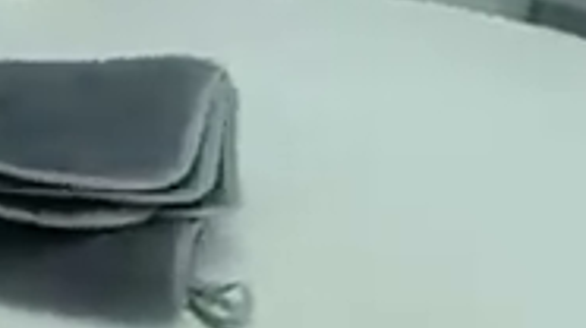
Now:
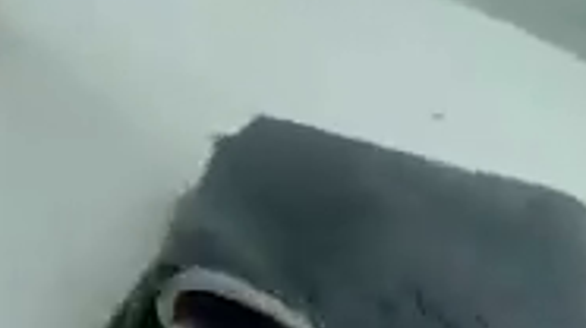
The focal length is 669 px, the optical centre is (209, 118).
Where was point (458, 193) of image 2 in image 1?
[99, 72]
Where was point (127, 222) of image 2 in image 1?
out of view
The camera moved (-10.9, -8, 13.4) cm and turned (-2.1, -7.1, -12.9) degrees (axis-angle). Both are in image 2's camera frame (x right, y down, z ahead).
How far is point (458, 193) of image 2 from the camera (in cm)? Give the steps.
Same point in image 1: (99, 72)
Lens distortion: too large to triangulate
Depth by eye ≈ 25.7 cm
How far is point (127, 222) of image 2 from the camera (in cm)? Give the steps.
Same point in image 1: out of view, so can't triangulate
Depth by eye ≈ 30.7 cm
